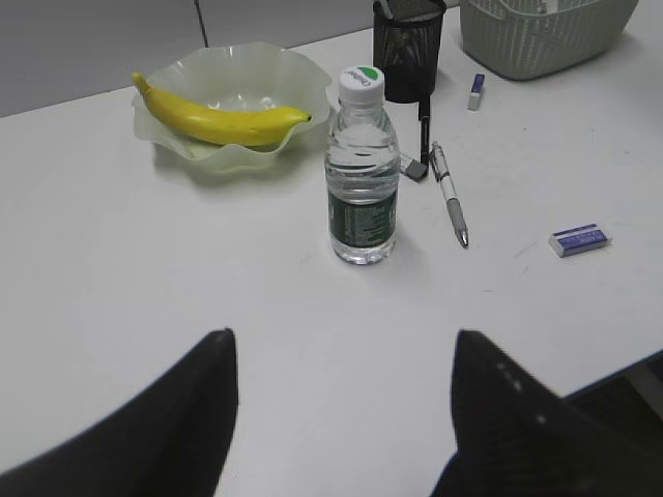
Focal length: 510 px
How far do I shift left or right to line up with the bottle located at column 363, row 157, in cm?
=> right by 1.9 centimetres
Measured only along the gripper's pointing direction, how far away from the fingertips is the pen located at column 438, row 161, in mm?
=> 418 millimetres
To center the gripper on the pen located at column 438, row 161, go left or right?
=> right
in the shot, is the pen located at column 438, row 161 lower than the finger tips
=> no
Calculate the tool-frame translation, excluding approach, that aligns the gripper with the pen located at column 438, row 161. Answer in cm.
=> right by 10.6 centimetres, down by 5.1 centimetres
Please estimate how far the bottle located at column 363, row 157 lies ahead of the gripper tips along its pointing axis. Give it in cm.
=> 26.1 centimetres
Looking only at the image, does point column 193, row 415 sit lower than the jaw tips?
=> yes
